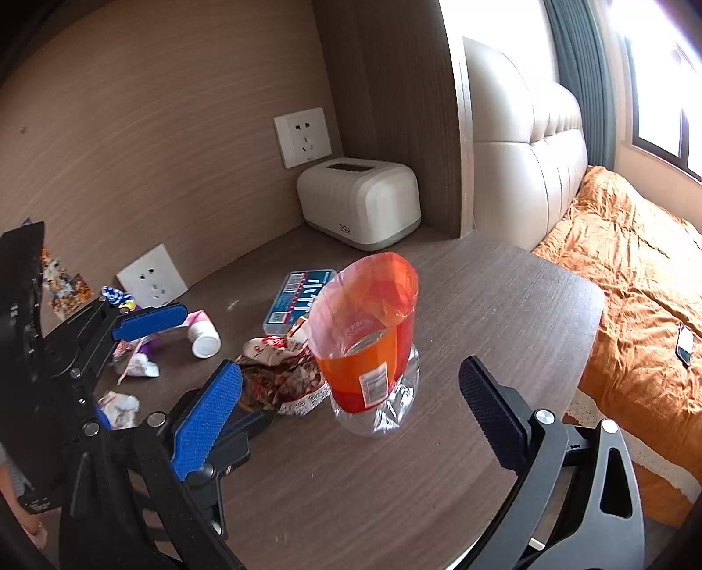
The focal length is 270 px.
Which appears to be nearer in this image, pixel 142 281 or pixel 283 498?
pixel 283 498

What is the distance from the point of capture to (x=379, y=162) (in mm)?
337

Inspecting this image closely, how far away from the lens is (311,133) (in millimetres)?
365

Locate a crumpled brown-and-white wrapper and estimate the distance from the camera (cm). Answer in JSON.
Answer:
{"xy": [285, 376], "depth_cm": 16.3}

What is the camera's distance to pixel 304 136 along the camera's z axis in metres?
0.361

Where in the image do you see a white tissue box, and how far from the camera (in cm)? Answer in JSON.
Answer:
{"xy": [360, 202], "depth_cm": 28.8}

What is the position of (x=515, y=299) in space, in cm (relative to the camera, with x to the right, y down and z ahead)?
(16.4, 1.1, 23.1)

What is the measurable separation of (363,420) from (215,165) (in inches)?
13.82

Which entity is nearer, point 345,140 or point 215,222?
point 215,222

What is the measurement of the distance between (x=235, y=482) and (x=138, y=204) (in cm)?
33.7

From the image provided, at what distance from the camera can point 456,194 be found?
11.66 inches

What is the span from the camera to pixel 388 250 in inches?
13.16

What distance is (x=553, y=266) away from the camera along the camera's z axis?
0.833 feet

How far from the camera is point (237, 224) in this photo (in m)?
0.367

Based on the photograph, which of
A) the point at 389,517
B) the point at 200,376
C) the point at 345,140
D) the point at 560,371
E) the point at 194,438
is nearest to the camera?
the point at 194,438

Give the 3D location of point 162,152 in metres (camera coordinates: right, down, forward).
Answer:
(-0.242, -0.175, 0.252)

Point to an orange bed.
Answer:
(649,280)

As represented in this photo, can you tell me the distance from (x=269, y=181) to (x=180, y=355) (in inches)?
10.66

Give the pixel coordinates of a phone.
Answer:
[684,344]

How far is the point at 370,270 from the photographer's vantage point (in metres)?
0.142

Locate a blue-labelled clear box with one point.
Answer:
(298, 298)

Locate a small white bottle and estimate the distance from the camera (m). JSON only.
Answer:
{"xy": [203, 337], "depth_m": 0.230}

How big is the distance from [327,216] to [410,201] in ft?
0.366
